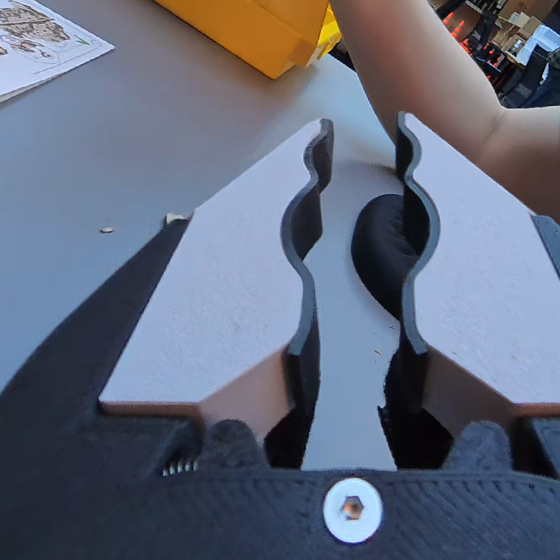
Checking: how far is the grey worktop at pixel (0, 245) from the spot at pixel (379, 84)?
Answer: 28.8 centimeters
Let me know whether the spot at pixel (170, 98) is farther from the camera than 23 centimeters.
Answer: Yep
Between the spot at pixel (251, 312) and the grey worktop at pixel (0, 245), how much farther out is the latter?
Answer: 10.5 centimeters
